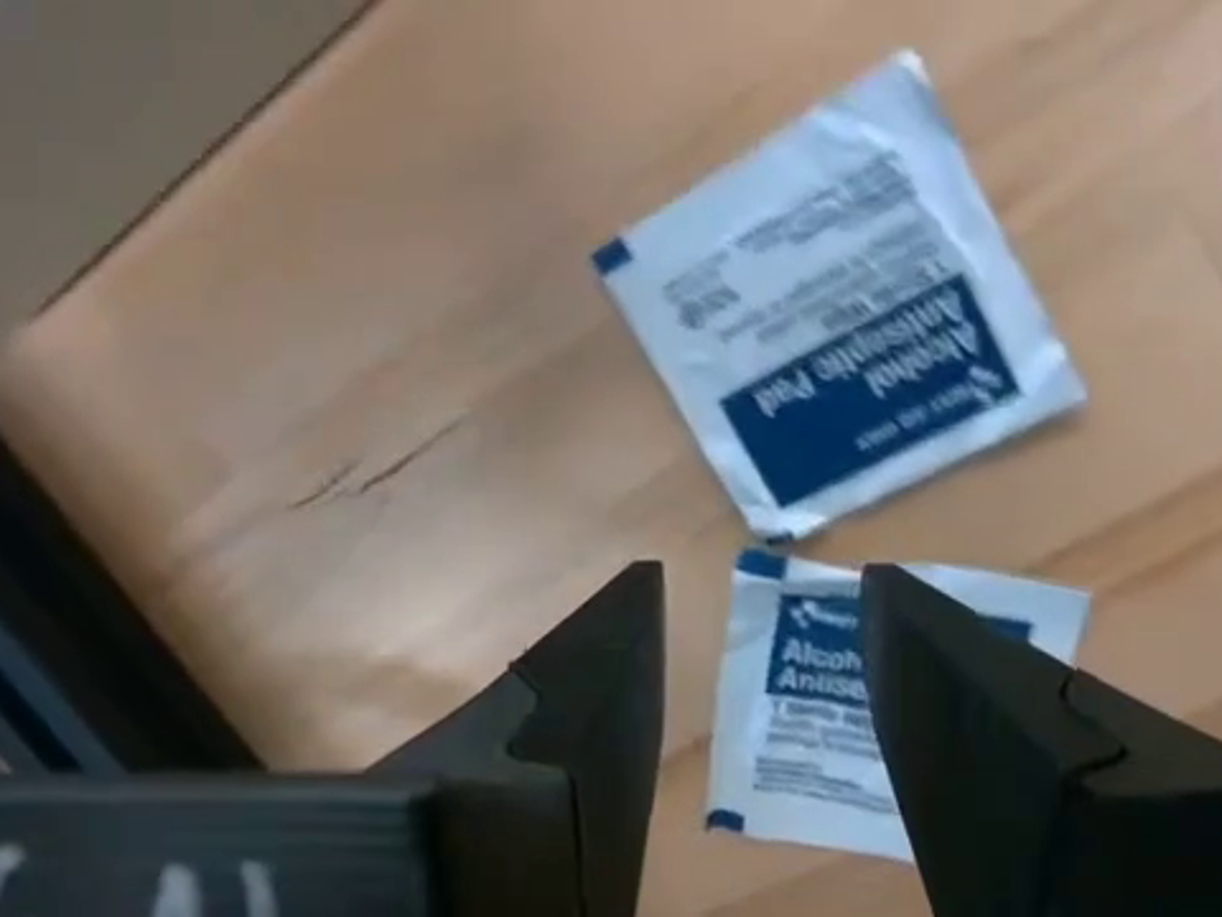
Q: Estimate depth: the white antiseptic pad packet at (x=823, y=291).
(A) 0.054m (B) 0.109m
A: B
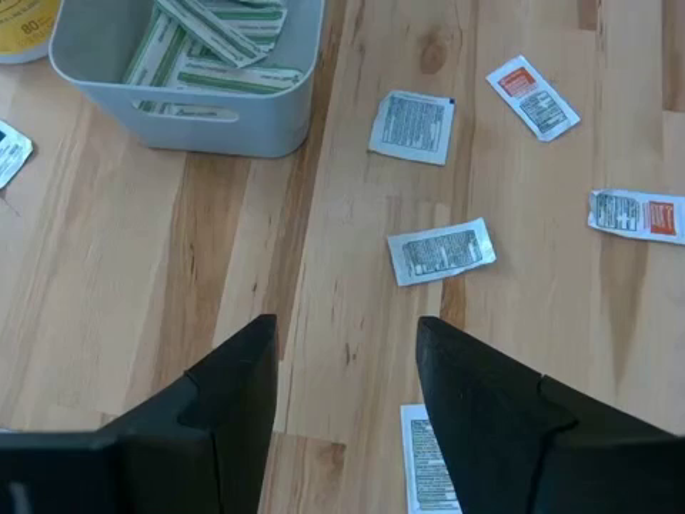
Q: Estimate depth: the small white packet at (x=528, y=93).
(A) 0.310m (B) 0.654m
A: A
